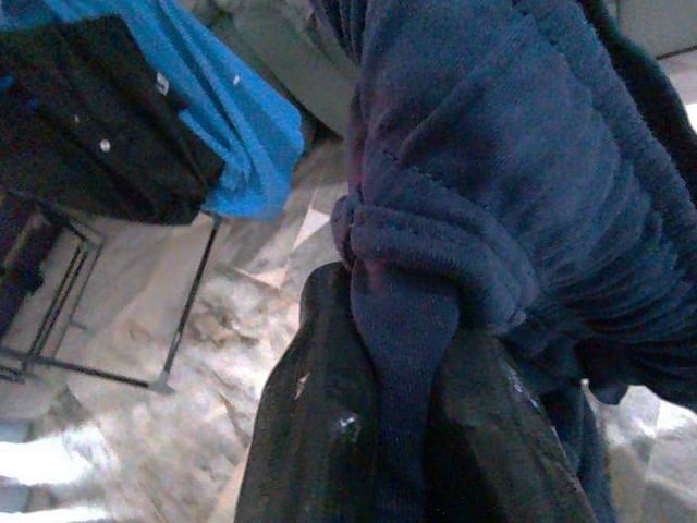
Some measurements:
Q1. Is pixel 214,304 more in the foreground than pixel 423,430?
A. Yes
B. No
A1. B

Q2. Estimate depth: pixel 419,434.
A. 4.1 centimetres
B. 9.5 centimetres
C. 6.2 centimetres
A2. C

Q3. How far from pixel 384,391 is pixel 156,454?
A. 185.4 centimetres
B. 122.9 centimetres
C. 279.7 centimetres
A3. B

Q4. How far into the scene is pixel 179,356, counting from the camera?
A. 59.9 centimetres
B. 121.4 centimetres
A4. B

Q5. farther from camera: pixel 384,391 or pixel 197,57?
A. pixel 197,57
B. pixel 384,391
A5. A

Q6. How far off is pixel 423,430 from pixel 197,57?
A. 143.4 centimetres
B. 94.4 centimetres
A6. B

